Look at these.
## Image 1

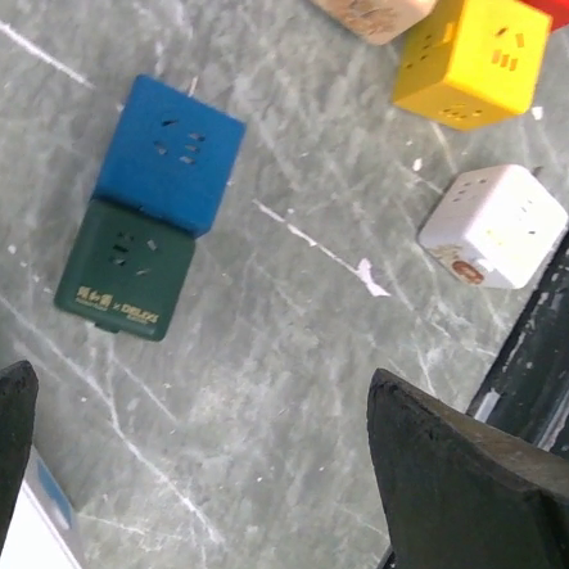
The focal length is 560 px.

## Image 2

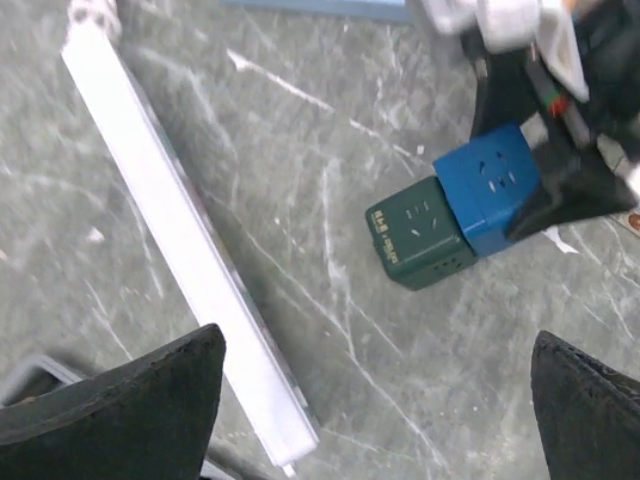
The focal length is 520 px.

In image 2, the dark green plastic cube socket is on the right.
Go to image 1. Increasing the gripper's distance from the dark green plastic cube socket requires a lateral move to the right.
